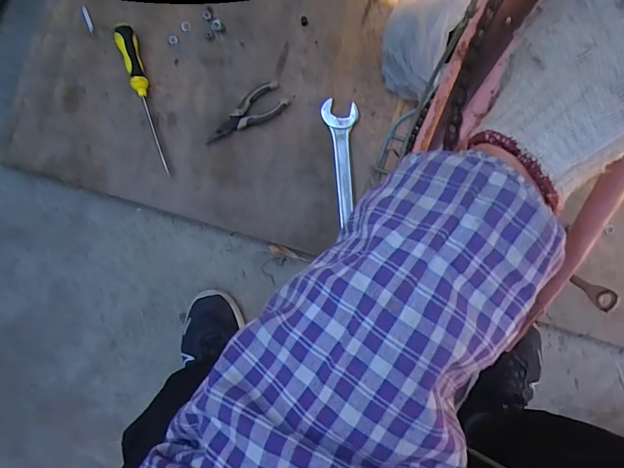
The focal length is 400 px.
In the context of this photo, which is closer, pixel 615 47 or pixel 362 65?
pixel 615 47

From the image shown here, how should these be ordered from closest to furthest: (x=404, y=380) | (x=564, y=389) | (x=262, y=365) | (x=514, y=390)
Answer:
(x=404, y=380) < (x=262, y=365) < (x=514, y=390) < (x=564, y=389)

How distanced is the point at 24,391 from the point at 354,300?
75.8cm

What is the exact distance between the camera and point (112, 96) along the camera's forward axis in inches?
26.96

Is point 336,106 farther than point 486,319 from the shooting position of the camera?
Yes

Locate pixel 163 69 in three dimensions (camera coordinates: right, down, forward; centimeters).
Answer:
(-25.4, -28.0, 68.1)

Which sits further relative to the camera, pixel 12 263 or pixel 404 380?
pixel 12 263

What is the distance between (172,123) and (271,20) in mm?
243

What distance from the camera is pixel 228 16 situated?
0.683 meters

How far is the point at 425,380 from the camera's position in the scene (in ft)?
0.487

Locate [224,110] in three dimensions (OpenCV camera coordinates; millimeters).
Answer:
(-150, -211, 680)

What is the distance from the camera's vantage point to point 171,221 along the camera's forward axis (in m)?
0.690

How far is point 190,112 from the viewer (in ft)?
2.238

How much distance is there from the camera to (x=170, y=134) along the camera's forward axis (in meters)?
0.676

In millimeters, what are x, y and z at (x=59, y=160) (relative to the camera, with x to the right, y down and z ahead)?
(-422, -124, 670)

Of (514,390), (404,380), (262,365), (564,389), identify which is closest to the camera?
(404,380)

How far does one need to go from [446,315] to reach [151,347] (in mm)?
643

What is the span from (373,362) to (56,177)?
715 millimetres

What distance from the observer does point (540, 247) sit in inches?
6.59

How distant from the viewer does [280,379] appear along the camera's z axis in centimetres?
17.1

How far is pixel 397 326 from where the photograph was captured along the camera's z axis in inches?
6.02

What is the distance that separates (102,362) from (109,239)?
209 millimetres

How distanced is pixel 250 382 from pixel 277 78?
23.82 inches
